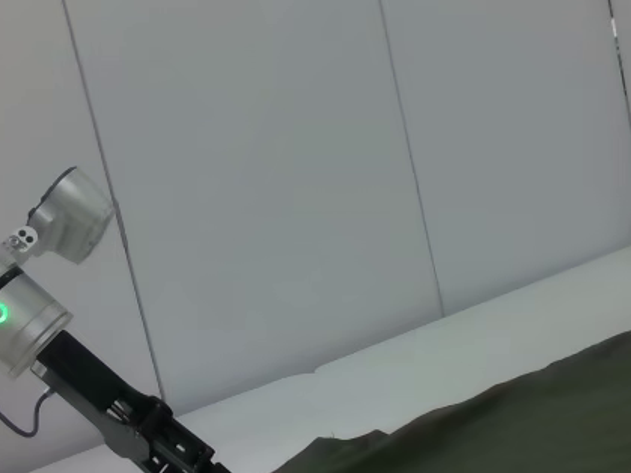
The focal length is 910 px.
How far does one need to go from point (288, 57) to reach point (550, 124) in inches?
15.90

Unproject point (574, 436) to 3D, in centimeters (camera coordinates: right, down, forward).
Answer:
(17.2, 13.3, 61.0)

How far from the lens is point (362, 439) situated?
26.75 inches

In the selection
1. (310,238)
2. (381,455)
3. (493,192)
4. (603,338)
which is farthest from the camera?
(493,192)

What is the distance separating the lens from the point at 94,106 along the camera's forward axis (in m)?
0.914

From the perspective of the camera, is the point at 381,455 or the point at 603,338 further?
the point at 603,338

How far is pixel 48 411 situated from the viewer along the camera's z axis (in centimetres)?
86.9

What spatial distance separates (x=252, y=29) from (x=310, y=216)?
0.217 m

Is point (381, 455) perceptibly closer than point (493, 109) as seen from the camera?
Yes

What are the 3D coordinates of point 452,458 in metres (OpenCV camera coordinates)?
(0.092, 0.149, 0.612)

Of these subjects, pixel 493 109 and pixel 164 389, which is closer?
pixel 164 389

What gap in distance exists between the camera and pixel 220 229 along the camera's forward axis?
3.206 ft

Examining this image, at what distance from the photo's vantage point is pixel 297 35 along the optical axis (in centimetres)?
104.4

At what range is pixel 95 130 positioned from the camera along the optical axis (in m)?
0.913

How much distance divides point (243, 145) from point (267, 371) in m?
0.249

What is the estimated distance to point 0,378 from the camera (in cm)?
84.9

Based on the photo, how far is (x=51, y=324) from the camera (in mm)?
596

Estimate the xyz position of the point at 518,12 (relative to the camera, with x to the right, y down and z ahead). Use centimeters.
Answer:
(26.6, -29.2, 121.3)

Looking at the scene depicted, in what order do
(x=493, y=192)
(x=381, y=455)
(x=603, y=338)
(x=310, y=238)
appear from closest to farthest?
(x=381, y=455), (x=603, y=338), (x=310, y=238), (x=493, y=192)

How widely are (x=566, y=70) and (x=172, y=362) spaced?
2.236ft

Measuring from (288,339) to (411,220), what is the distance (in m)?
0.226

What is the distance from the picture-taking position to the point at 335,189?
106.0 cm

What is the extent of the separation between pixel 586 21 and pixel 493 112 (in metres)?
0.209
